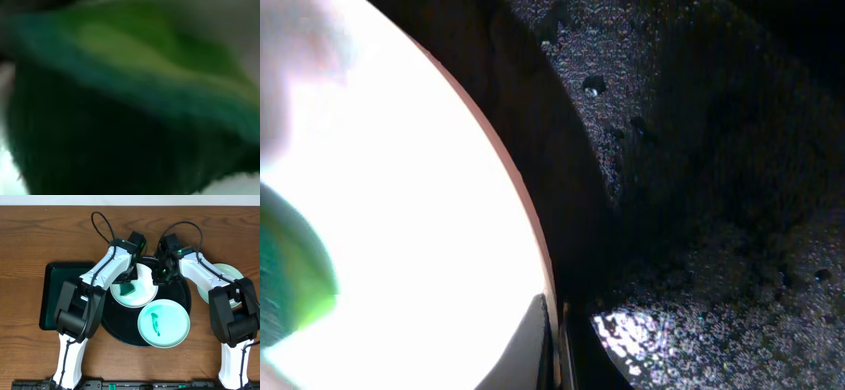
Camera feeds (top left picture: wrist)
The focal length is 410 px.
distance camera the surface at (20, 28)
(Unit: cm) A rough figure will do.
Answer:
Around 9 cm
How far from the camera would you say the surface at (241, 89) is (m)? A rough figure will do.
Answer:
Around 0.10 m
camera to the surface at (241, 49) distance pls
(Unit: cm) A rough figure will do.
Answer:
Around 10 cm
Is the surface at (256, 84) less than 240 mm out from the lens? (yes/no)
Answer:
Yes
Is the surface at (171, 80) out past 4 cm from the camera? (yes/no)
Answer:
Yes
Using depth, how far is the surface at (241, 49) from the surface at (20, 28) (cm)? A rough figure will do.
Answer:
Around 5 cm
